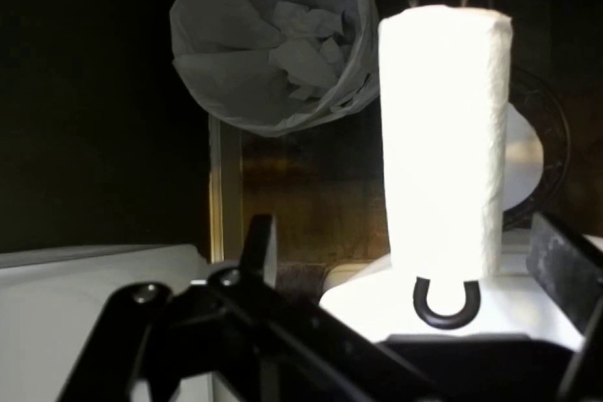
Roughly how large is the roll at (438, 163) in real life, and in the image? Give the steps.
Physical span: about 12.6 cm
Edge pixels: (432, 279), (447, 6)
Apparent span = sqrt((447 - 432)^2 + (279 - 6)^2) = 273 px
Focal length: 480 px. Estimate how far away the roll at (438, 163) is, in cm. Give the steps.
Depth = focal length * physical span / apparent span = 480 * 12.6 / 273 = 22.2 cm
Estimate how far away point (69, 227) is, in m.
0.594
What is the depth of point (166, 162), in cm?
78.1
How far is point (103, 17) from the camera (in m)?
0.657
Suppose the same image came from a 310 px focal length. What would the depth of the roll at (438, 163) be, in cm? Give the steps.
Depth = focal length * physical span / apparent span = 310 * 12.6 / 273 = 14.3 cm
